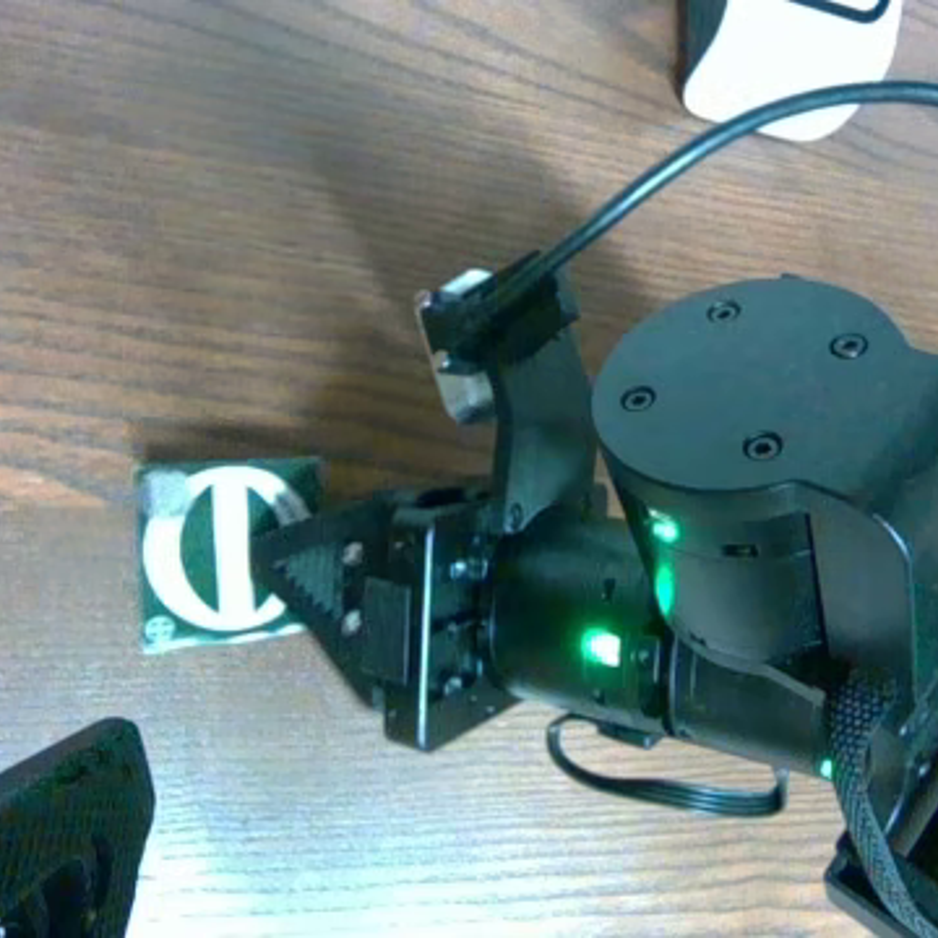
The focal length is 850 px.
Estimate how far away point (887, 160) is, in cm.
45.9
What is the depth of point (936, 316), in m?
0.453
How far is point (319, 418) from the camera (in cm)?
33.2
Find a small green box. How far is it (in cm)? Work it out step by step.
Position in the image: (212, 504)
Edges: (227, 463), (232, 643)
Span in pixels = √((232 − 227)² + (643 − 463)²) = 180 px
Physical span ≈ 6.2 cm
Distance from the camera = focal length × physical span / span in pixels = 850 × 6.2 / 180 = 29.3 cm
